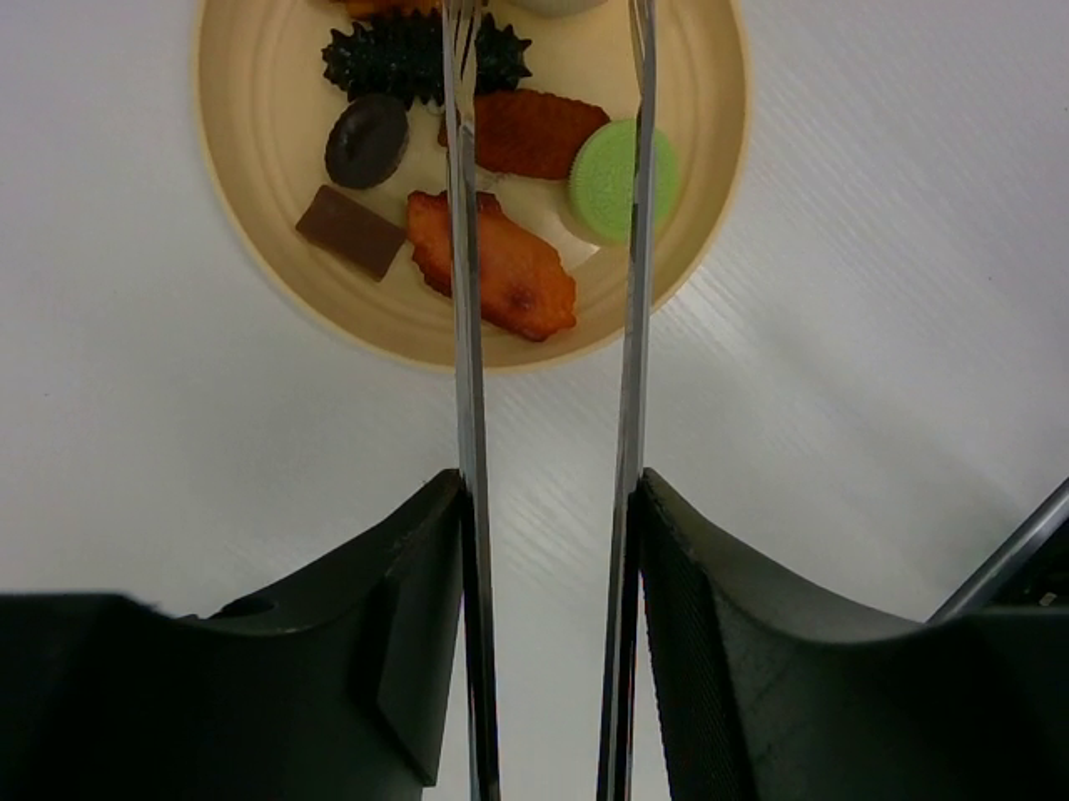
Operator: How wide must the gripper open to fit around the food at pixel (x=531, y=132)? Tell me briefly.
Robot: About 4.1 cm.
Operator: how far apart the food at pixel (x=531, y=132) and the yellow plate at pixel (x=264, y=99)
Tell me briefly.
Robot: About 10.0 cm, straight-line.
